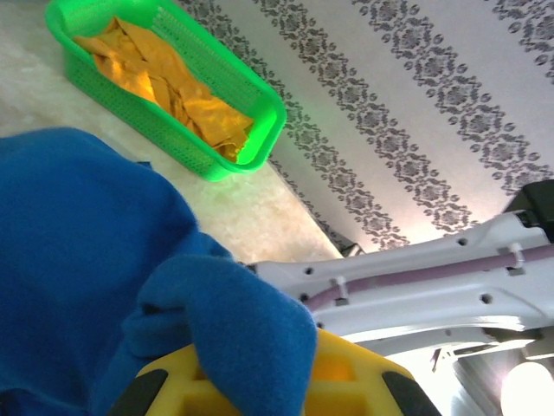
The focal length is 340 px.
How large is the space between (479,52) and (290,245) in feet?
1.431

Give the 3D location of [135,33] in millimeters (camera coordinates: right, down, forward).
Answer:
(-243, -317, 603)

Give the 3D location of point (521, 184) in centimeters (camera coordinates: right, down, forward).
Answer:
(41.0, -4.4, 55.2)

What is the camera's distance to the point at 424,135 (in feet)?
1.971

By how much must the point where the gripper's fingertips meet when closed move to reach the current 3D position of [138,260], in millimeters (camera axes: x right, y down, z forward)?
(-62, -12, 62)

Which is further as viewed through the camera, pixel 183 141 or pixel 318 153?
pixel 318 153

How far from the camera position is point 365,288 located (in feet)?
0.651

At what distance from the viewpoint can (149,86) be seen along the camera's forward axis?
0.474 meters

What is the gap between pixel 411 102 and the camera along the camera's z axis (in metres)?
0.590

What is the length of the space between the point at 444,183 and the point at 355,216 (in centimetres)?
19.5

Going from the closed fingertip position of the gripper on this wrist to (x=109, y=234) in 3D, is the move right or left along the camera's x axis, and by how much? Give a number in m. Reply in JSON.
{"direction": "left", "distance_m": 0.075}

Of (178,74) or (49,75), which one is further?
(178,74)

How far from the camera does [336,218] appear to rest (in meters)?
0.776

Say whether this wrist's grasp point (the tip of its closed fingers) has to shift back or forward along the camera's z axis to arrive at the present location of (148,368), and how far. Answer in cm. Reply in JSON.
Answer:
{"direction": "back", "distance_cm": 2.8}

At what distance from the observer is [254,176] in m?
0.684

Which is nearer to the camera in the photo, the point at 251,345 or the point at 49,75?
the point at 251,345

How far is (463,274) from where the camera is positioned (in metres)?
0.189

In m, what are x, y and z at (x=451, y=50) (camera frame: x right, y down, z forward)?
(0.282, -0.250, 0.526)

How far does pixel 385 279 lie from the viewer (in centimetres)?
19.8

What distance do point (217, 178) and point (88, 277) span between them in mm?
453

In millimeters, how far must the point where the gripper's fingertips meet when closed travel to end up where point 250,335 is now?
27

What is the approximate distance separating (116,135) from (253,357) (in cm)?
55.4

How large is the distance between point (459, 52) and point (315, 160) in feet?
1.067

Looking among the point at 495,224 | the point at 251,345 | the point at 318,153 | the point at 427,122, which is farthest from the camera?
the point at 318,153

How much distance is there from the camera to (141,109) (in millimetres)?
505

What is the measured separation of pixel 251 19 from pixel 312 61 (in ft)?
0.520

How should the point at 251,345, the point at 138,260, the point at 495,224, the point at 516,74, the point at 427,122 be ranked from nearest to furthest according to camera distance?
the point at 251,345, the point at 138,260, the point at 495,224, the point at 516,74, the point at 427,122
